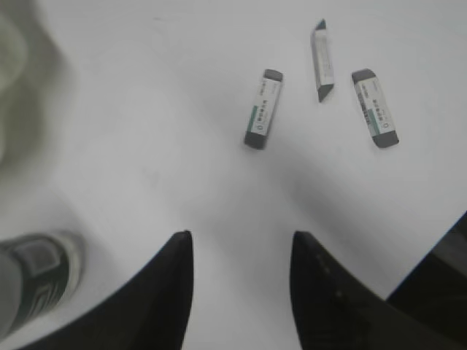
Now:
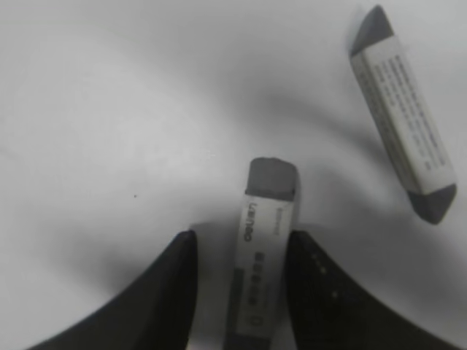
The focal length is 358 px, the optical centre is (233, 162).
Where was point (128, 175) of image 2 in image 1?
[204, 55]
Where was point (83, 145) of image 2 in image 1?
[190, 38]
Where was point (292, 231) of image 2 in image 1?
on the gripper
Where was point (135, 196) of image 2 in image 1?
[204, 65]
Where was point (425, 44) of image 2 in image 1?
[337, 37]
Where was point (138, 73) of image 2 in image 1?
[222, 16]
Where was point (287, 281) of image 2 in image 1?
on the gripper
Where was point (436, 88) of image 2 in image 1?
[337, 54]
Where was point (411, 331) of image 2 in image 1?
on the gripper
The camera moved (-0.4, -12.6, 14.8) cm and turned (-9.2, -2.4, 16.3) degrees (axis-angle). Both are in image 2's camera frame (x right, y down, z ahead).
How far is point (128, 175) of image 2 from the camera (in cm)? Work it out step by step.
Same point in image 1: (204, 55)
Lens distortion: small
Corrected for the turn = (204, 55) rotated by (9.2, 2.4, -16.3) degrees = (179, 1)
Disparity in y = 1 - 175 = -174 px
Pixels from centre = 1 - 162 = -161 px
Depth = (focal length × move down - pixels from centre × move ahead) / disparity = (358 × (-12.6) - (-161) × 14.8) / (-174) = (-4510.8 - (-2382.8)) / (-174) = -2128 / (-174) = 12.2 cm
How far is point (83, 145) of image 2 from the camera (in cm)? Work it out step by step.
Same point in image 1: (190, 38)
Lens distortion: small
Corrected for the turn = (190, 38) rotated by (9.2, 2.4, -16.3) degrees = (159, -12)
Disparity in y = -12 - 145 = -157 px
Pixels from centre = -12 - 162 = -174 px
Depth = (focal length × move down - pixels from centre × move ahead) / disparity = (358 × (-12.6) - (-174) × 14.8) / (-157) = (-4510.8 - (-2575.2)) / (-157) = -1935.6 / (-157) = 12.3 cm
